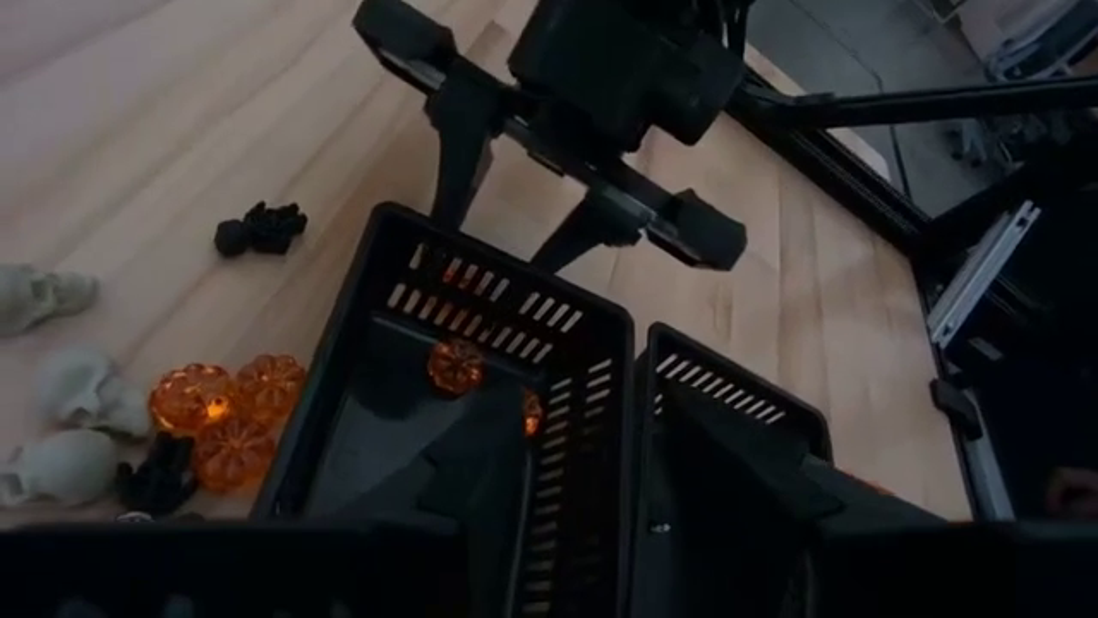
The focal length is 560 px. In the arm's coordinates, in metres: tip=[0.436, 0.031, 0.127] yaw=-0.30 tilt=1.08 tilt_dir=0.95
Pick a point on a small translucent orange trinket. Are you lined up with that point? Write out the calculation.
Small translucent orange trinket: pixel (455, 363)
Going straight down, the gripper lands at: (404, 553)
Error right in the image ~ 0.008 m
Error up in the image ~ 0.077 m
Image right, in the arm's axes = (cos(yaw), sin(yaw)) = (cos(-0.30), sin(-0.30)) = (0.955, -0.296)
Image up, in the arm's axes = (-sin(yaw), cos(yaw)) = (0.296, 0.955)
Move = error right * image right + error up * image up = 0.008 * (0.955, -0.296) + 0.077 * (0.296, 0.955) = (0.030, 0.071) m
New position = tip + move = (0.436, 0.031) + (0.030, 0.071) = (0.466, 0.102) m
Distance to move = sqrt(0.030**2 + 0.071**2) = 0.077 m
Lined up (within 0.02 m)? 0.077 >= 0.02, so no
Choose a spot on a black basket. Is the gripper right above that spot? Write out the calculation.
Black basket: pixel (436, 289)
Going straight down, the gripper lands at: (404, 553)
Error right in the image ~ -0.012 m (as if seen from straight overhead; perspective puts the point's pixel right of the landing spot)
Error up in the image ~ 0.095 m
Image right, in the arm's axes = (cos(yaw), sin(yaw)) = (cos(-0.30), sin(-0.30)) = (0.955, -0.296)
Image up, in the arm's axes = (-sin(yaw), cos(yaw)) = (0.296, 0.955)
Move = error right * image right + error up * image up = -0.012 * (0.955, -0.296) + 0.095 * (0.296, 0.955) = (0.017, 0.094) m
New position = tip + move = (0.436, 0.031) + (0.017, 0.094) = (0.453, 0.125) m
Distance to move = sqrt(0.017**2 + 0.094**2) = 0.096 m
Lined up (within 0.02 m)? 0.096 >= 0.02, so no
